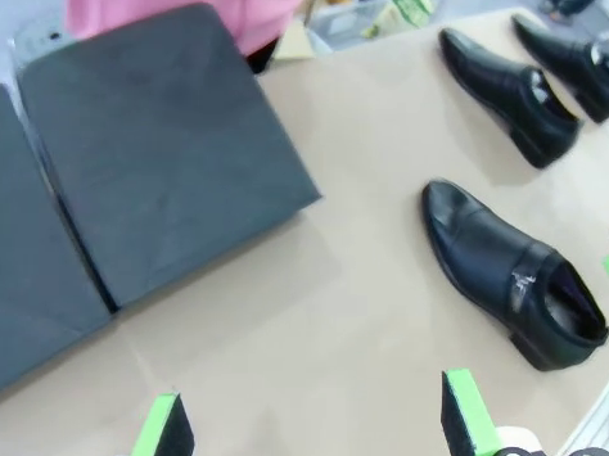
Distance of the stand at (153, 165) from the lens? 397 millimeters.
Tell me whether the table at (319, 319) is closer to the camera than the surface at (460, 130). Return a boolean. True
Tell me how far it is between the table at (319, 319) and the stand at (153, 165). 219 millimeters.
I want to know how far the surface at (494, 138) is from the camera. 638 millimeters.
From the camera's point of view, which is nearer: the surface at (68, 102) or the surface at (538, 288)? The surface at (68, 102).
At what distance from the camera does the surface at (104, 366) appear? 390 millimeters.
Need depth of the surface at (442, 299) from the camera. 502 millimeters.
What's the distance from my viewpoint to the surface at (446, 261)? 509 millimeters.
